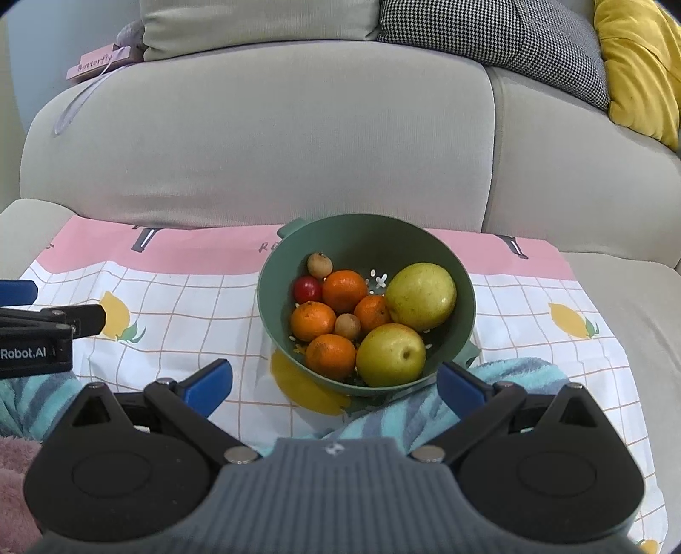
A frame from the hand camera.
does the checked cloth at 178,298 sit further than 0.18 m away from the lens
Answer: yes
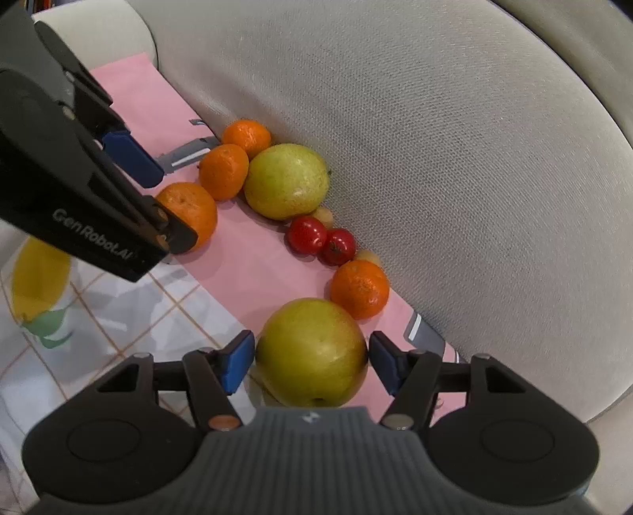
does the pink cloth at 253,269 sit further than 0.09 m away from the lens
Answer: yes
